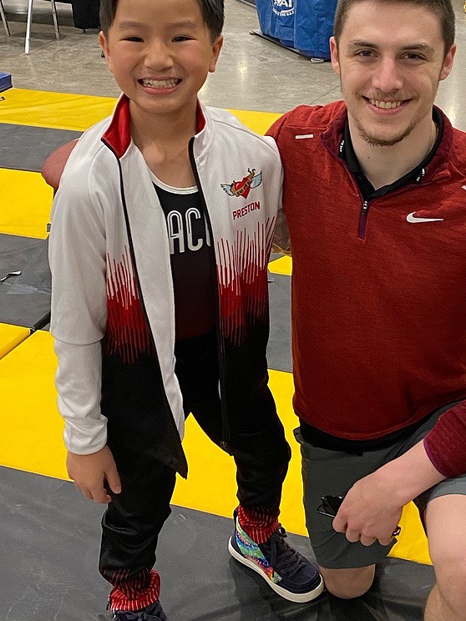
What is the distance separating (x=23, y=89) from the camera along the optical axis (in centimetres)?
596

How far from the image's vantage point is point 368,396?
1.67 metres

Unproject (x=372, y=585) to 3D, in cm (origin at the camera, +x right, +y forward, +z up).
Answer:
(33, 209, -63)

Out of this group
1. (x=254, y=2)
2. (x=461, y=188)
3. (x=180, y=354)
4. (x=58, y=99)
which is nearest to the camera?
(x=461, y=188)

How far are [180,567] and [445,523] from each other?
0.86 m

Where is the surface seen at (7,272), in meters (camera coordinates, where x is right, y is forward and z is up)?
(-0.89, 3.59, 0.16)

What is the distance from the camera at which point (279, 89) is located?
588cm

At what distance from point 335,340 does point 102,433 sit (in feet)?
1.48

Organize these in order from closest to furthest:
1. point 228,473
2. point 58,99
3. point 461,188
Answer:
point 461,188 < point 228,473 < point 58,99

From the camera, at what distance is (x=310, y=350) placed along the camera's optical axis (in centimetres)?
171

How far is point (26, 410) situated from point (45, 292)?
0.75 meters

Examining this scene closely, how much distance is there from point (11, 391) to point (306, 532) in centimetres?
115

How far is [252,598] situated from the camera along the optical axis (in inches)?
82.0

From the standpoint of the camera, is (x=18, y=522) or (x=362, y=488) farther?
(x=18, y=522)

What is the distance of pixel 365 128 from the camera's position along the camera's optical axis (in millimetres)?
1436

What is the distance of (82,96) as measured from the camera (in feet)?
18.9

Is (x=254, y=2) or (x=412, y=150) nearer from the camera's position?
(x=412, y=150)

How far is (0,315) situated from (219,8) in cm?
204

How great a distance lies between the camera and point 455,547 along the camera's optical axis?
1.45 metres

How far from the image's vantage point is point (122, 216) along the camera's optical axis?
4.89 feet

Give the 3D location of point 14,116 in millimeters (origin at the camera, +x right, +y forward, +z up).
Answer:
(-1318, 5374, 1182)

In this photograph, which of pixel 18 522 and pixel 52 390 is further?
pixel 52 390

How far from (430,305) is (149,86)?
61 cm
